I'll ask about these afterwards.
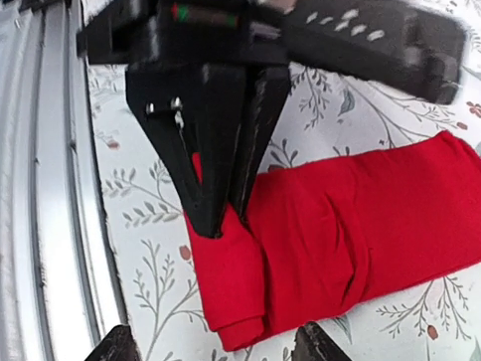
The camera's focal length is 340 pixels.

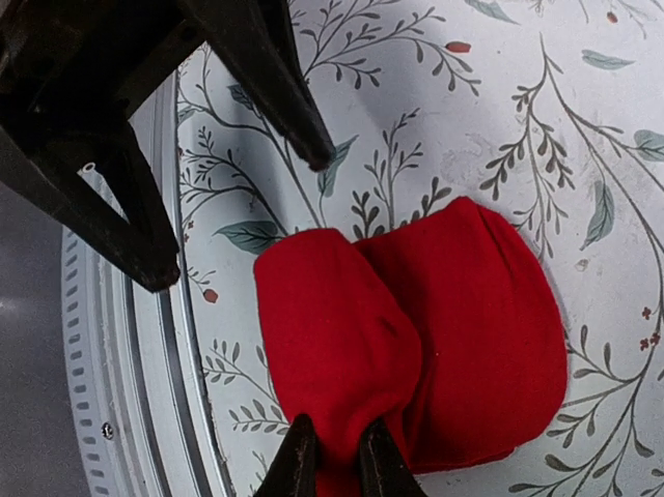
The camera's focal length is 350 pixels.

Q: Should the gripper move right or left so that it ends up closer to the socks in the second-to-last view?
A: Right
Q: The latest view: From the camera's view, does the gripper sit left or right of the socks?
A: Left
